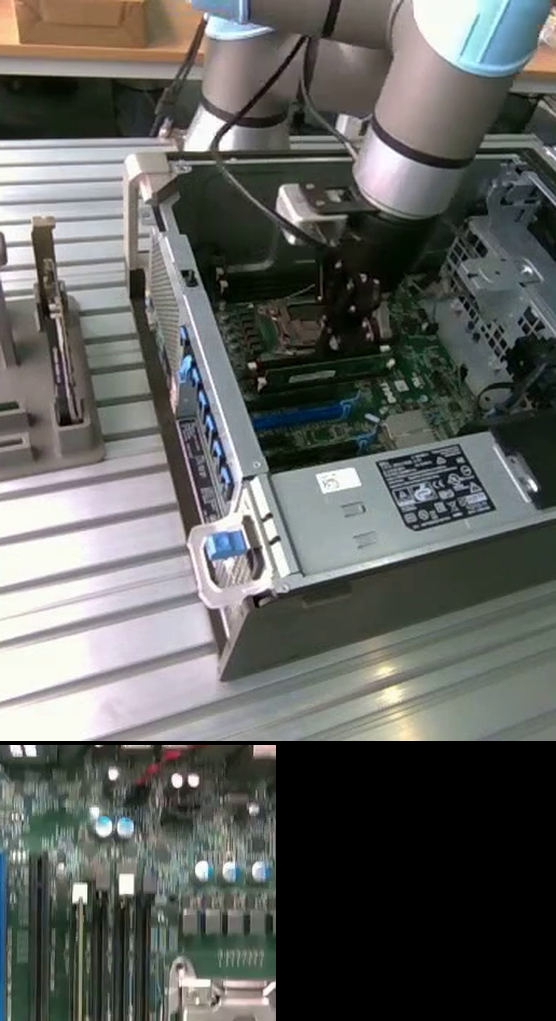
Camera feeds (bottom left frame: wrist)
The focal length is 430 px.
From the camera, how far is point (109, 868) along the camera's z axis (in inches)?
8.02

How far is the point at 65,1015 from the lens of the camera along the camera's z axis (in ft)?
0.64

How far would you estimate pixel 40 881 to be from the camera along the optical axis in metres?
0.19

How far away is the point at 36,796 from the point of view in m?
0.20

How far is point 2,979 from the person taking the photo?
18.6 centimetres

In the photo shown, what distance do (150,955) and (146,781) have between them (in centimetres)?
7.9

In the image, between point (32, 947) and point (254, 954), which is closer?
point (32, 947)

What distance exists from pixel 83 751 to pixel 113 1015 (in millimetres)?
127

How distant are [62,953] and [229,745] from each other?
0.384ft

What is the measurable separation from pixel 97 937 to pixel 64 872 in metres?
0.03

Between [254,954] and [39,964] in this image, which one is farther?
[254,954]

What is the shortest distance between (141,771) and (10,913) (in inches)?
3.59

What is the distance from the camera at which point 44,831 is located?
20.0 cm

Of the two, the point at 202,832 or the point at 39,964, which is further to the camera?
the point at 202,832

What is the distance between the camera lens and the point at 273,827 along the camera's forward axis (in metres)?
0.22

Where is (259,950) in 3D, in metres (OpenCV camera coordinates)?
(0.056, 0.032, 0.213)

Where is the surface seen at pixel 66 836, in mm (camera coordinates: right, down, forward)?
(-34, -22, 202)

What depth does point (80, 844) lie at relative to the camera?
20.3 centimetres

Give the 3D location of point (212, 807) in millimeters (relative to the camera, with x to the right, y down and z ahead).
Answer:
(34, -36, 215)

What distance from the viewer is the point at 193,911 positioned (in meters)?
0.20

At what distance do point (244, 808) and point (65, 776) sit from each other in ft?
0.28
